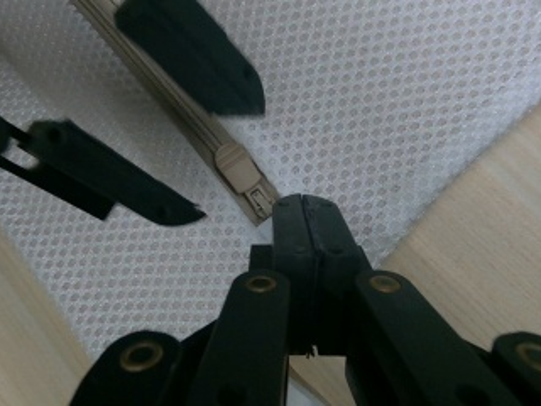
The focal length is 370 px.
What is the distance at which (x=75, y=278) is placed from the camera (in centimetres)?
13.0

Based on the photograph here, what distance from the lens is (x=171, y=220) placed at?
0.10 metres

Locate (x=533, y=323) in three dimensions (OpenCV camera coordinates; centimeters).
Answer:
(8.2, 3.8, 11.4)

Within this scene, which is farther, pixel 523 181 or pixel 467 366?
pixel 523 181

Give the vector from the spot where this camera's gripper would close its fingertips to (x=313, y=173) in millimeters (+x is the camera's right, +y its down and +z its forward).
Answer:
(6, -16, 12)

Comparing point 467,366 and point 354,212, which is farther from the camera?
point 354,212

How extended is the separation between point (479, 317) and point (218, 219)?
0.09m

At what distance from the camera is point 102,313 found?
0.420 feet

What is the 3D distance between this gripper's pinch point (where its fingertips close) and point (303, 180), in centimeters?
1.9

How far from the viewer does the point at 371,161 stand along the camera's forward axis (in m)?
0.12

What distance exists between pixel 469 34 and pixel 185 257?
0.404 ft

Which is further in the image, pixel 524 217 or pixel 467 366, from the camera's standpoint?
pixel 524 217

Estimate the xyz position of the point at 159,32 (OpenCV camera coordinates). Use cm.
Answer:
(-2.7, -4.2, 8.9)

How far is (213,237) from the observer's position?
12.6cm

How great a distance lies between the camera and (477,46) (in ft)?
0.40

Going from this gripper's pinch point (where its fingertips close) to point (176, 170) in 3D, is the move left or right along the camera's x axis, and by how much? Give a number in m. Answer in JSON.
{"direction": "left", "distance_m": 0.042}

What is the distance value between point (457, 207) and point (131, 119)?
11.7cm

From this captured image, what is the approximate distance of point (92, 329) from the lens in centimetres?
12.8

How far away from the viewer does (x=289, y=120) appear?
0.421 feet

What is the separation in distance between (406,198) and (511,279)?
0.134 feet

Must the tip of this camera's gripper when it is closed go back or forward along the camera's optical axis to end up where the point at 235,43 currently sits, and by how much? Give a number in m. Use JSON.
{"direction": "forward", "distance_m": 0.019}

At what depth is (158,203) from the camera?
0.298 ft

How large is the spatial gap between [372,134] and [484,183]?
3.9 cm

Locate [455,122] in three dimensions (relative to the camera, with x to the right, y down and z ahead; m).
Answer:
(0.061, -0.027, 0.122)
